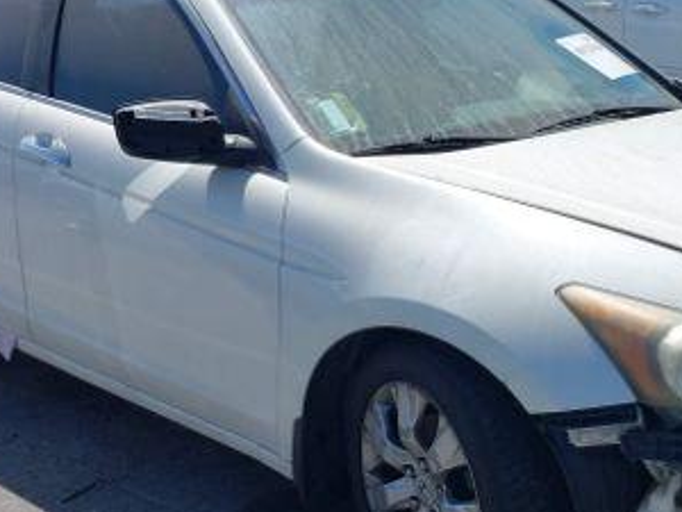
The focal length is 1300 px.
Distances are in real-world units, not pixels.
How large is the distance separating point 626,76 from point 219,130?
4.84ft

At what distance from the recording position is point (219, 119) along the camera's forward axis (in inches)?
138

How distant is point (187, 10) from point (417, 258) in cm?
119

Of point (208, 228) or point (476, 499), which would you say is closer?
point (476, 499)

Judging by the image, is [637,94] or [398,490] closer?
[398,490]

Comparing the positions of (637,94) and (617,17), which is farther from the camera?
(617,17)

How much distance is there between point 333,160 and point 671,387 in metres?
1.10

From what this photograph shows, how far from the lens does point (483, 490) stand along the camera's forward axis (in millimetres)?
2838

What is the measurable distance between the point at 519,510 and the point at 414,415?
37 cm

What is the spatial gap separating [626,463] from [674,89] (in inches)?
75.4

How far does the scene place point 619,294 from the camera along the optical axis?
269 centimetres

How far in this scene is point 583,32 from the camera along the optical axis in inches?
169

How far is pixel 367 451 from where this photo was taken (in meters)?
3.23

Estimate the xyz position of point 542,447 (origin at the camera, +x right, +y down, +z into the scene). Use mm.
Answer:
(441, 420, 2818)

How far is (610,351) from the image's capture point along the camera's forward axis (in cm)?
265

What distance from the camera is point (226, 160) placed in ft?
11.3

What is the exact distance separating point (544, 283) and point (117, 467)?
198 centimetres

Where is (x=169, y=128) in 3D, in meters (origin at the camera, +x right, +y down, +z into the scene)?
(-0.43, -0.32, 3.33)

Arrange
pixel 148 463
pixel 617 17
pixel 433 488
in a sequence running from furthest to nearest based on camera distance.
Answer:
1. pixel 617 17
2. pixel 148 463
3. pixel 433 488

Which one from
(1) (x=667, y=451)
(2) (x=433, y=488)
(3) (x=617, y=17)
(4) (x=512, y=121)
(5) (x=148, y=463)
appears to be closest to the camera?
(1) (x=667, y=451)

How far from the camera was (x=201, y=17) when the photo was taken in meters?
3.67

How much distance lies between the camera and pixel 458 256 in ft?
9.56

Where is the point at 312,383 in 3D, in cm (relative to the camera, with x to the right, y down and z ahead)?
(-7, 32, 326)
